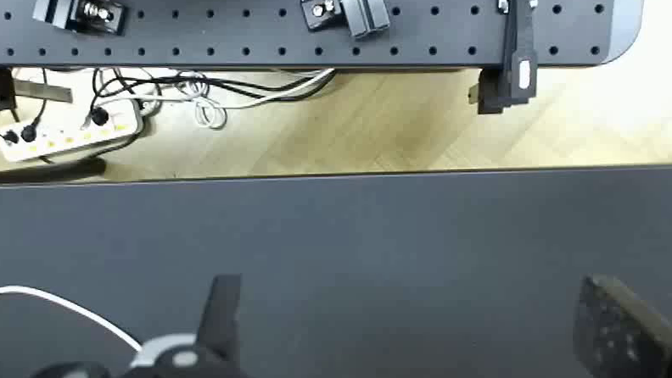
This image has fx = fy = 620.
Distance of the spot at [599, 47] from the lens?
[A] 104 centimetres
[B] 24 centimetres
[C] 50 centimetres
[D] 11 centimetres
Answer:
C
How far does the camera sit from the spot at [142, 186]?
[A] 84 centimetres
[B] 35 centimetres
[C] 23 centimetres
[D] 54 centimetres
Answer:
D
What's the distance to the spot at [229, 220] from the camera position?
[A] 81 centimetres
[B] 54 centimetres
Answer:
B
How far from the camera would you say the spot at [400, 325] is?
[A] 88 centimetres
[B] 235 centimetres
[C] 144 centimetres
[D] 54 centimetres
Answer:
D
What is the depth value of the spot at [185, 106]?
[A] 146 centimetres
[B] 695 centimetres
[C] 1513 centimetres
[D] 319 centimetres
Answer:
A
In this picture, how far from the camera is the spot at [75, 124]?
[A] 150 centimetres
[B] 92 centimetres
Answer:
A
